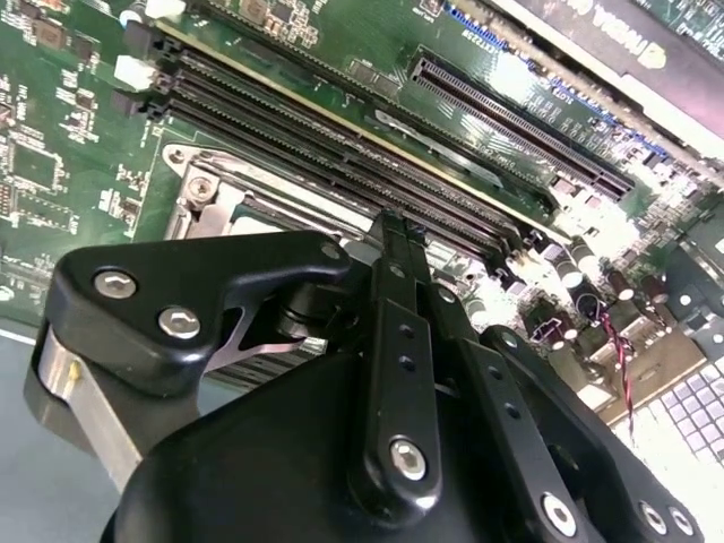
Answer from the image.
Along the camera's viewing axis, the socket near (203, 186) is 0.162 m out.
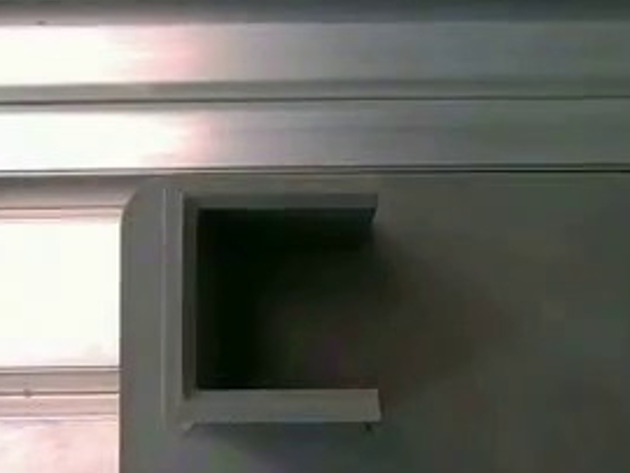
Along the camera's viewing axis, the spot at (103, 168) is 0.192 m out.
